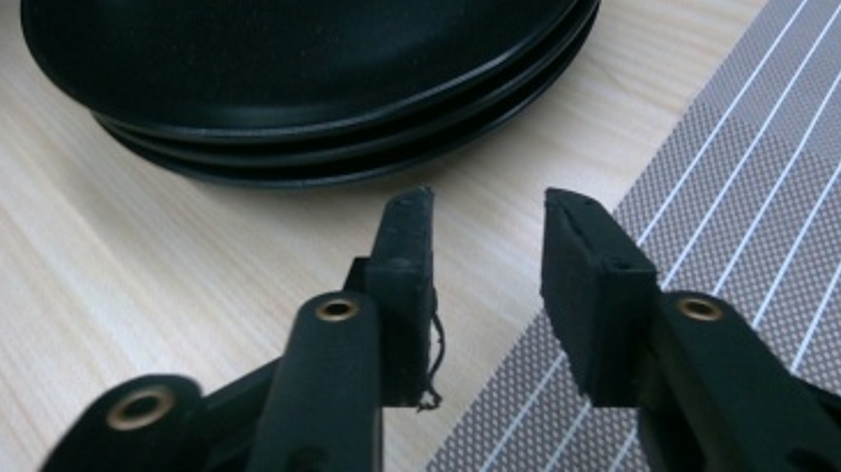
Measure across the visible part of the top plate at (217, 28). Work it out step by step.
Physical size ≈ 17.0 cm
Edge pixels: (24, 29), (547, 29)
Size in the image = 547 - 24 = 523 px
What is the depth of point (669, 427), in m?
0.066
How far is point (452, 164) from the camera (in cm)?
18.1
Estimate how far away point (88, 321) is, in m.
0.160
